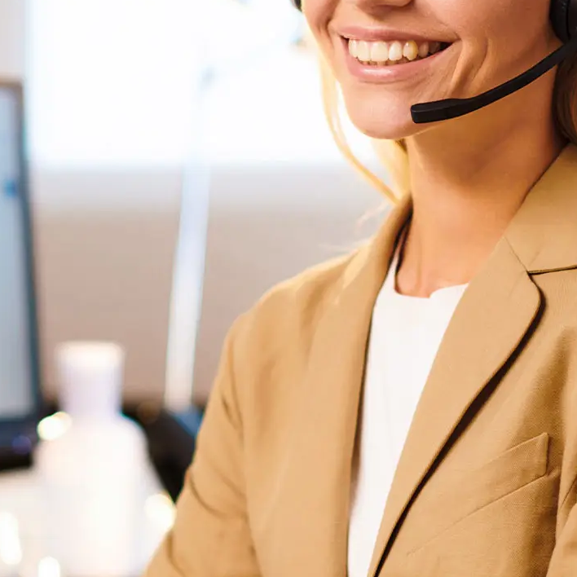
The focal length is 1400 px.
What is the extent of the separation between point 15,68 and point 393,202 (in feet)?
4.72

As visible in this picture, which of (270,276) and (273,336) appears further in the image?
(270,276)

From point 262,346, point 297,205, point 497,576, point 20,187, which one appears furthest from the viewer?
point 297,205

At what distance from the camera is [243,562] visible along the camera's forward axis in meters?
1.06

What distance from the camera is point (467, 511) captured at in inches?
34.3

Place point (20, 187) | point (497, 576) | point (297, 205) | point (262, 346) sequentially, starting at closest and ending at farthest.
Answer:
point (497, 576) < point (262, 346) < point (20, 187) < point (297, 205)

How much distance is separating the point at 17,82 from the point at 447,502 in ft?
2.53

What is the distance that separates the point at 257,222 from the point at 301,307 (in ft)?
3.84

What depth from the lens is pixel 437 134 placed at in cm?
95

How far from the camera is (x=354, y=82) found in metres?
0.94

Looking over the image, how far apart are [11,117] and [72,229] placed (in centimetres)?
80

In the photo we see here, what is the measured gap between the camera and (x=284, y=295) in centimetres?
111

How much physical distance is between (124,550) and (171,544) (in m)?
0.38

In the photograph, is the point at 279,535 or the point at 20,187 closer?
the point at 279,535

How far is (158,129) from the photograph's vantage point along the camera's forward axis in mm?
2427

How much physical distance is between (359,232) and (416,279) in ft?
4.16

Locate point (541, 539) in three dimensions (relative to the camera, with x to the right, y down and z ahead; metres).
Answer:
(0.15, 0.15, 0.86)

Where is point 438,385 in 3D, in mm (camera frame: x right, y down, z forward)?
(96, 62, 910)

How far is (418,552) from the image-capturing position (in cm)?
88

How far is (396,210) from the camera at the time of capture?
3.54ft

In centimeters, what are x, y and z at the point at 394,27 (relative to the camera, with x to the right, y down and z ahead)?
(7, -17, 91)

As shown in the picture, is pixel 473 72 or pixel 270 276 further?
pixel 270 276

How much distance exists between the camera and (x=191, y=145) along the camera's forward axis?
211cm
